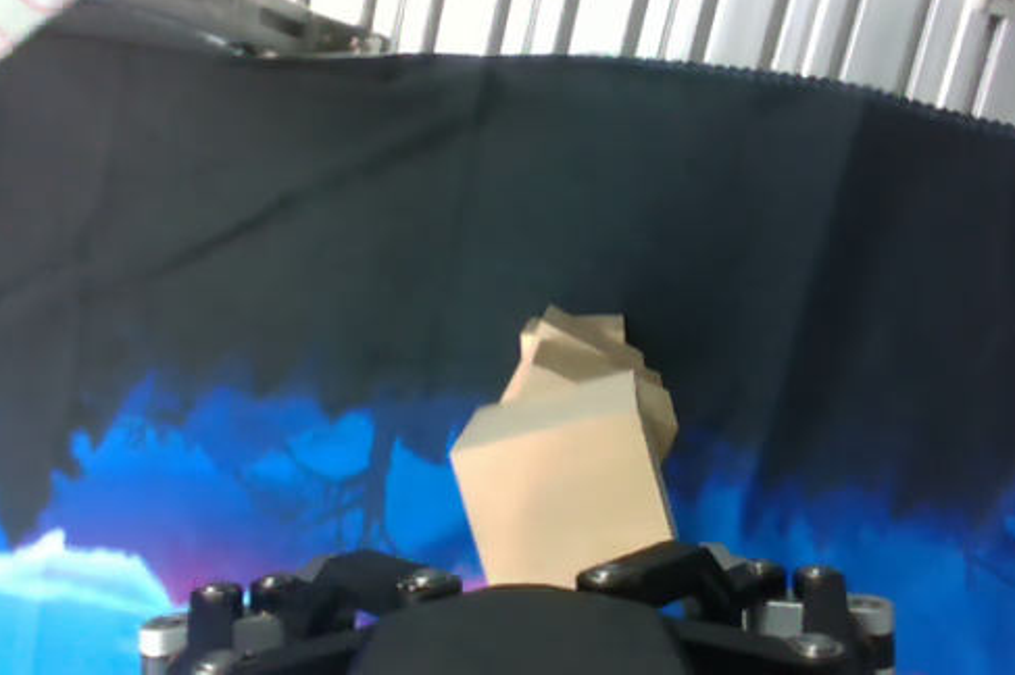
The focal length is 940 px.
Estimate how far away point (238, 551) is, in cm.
62.9
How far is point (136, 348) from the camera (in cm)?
61.7
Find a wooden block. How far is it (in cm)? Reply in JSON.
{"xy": [555, 463], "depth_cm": 29.1}
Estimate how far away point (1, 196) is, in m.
0.61
